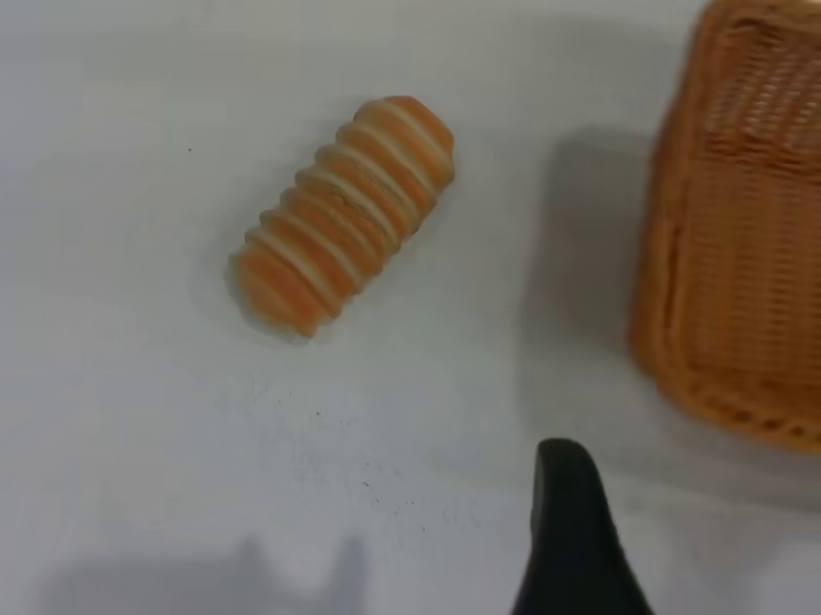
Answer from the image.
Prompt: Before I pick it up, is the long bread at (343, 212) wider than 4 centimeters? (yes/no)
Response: Yes

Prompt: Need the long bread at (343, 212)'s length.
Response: Approximately 11.5 centimeters

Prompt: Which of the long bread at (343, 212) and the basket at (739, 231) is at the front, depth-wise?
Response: The long bread

